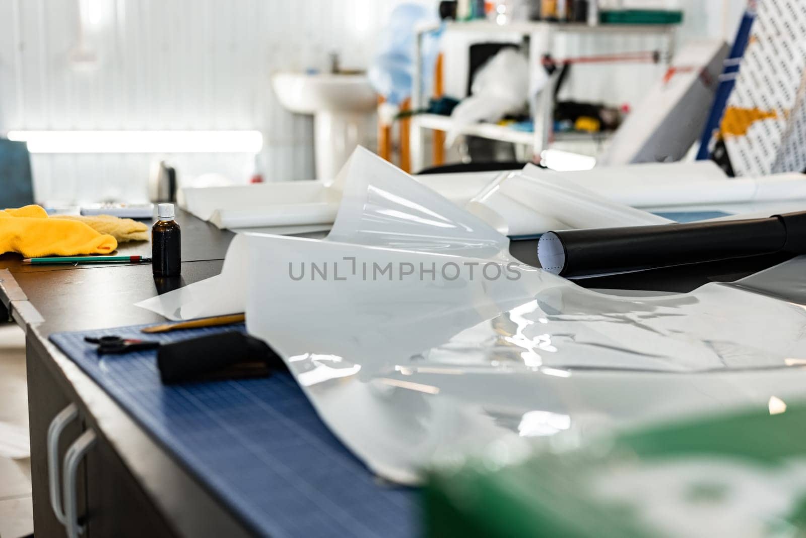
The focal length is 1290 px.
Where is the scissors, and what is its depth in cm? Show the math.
Position in the image: (120, 344)
Opposite edges: (84, 340), (159, 346)
Apparent size = √((159 - 84)² + (346 - 340)²) = 75 px
True size ≈ 8.5 cm
Depth = focal length × true size / apparent size = 1290 × 8.5 / 75 = 146.2 cm
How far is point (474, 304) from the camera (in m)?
1.556
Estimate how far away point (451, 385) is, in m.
1.332
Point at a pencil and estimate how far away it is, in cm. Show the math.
Position in the image: (92, 259)
Opposite edges: (22, 260), (150, 259)
Apparent size = √((150 - 22)² + (260 - 259)²) = 128 px
True size ≈ 18.4 cm
Depth = focal length × true size / apparent size = 1290 × 18.4 / 128 = 185.4 cm
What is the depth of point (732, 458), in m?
1.086
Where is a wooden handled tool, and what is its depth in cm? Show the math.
Position in the image: (197, 323)
Opposite edges: (141, 331), (245, 317)
Apparent size = √((245 - 141)² + (331 - 317)²) = 105 px
True size ≈ 12.5 cm
Depth = focal length × true size / apparent size = 1290 × 12.5 / 105 = 153.6 cm
